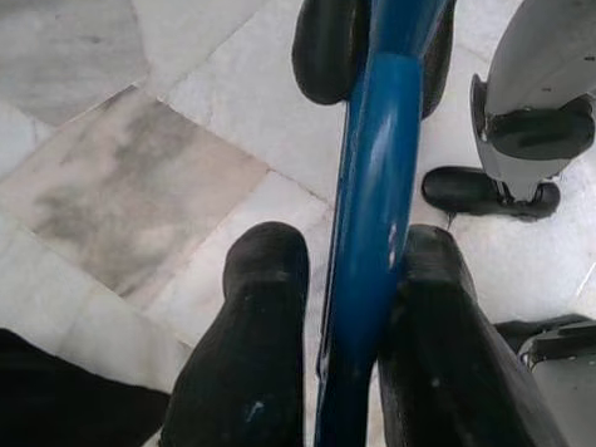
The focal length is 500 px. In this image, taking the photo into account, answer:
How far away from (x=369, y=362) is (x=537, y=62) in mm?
307

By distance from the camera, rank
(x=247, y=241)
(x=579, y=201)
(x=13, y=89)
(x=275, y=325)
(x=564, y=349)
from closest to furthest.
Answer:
(x=275, y=325) < (x=247, y=241) < (x=564, y=349) < (x=579, y=201) < (x=13, y=89)

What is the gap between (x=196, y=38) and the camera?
0.840 m

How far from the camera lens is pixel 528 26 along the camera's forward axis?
319 millimetres

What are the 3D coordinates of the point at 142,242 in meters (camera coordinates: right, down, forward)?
(-0.245, 0.032, 0.803)

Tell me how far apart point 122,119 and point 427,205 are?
509 millimetres

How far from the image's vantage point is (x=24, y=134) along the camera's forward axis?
869 mm

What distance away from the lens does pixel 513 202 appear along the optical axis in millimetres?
668

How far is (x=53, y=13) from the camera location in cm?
89.4

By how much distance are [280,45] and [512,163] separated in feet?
1.589

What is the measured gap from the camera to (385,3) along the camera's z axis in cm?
7.0

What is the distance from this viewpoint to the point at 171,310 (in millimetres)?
780

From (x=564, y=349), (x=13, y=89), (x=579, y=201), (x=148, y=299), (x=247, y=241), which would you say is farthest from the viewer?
(x=13, y=89)

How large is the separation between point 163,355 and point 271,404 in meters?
0.766

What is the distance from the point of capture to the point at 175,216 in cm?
80.1

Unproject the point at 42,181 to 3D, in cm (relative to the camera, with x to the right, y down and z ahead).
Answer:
(-42.8, -6.9, 85.0)

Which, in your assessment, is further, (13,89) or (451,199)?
(13,89)

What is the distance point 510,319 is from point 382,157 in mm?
682

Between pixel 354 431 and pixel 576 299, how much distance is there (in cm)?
69.6

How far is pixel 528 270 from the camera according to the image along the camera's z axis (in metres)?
0.687

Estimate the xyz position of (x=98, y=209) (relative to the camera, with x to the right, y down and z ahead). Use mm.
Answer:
(-323, -22, 824)

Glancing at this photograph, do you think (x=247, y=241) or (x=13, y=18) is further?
(x=13, y=18)
